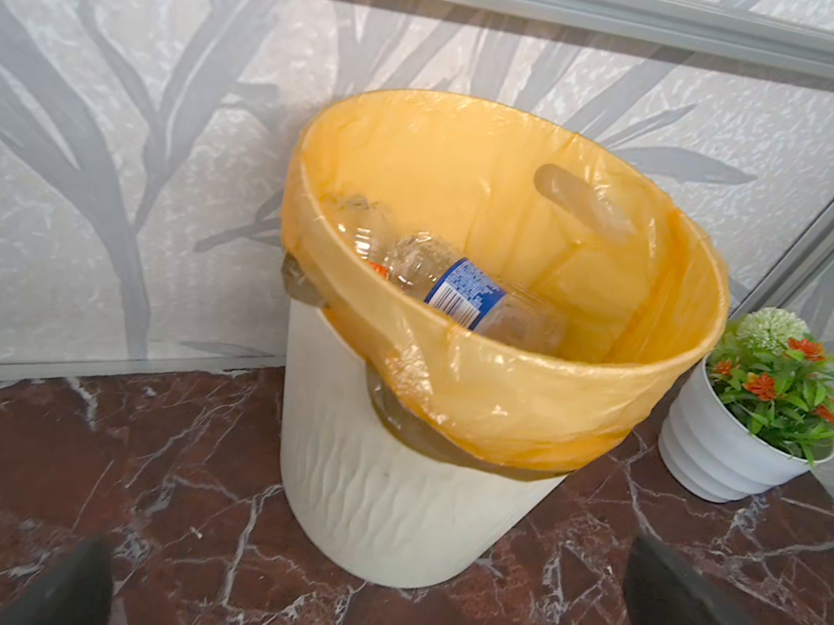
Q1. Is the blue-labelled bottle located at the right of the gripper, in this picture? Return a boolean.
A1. true

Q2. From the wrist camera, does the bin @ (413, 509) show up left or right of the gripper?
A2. right

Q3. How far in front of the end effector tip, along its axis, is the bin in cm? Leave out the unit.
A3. 16.8

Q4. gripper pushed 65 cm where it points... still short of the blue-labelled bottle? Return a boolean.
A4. false

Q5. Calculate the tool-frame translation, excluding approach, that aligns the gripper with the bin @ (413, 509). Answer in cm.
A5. right 3.3 and down 18.2

